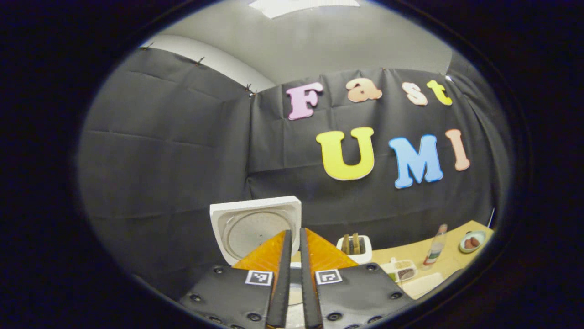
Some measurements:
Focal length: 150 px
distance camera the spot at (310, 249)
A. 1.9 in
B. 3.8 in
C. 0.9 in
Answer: B
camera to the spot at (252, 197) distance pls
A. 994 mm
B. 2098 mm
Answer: A
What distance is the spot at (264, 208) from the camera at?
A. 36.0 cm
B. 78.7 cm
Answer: A
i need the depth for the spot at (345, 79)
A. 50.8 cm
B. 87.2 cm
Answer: B
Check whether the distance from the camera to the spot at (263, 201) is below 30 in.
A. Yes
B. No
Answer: A
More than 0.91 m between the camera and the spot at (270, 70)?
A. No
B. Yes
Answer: B
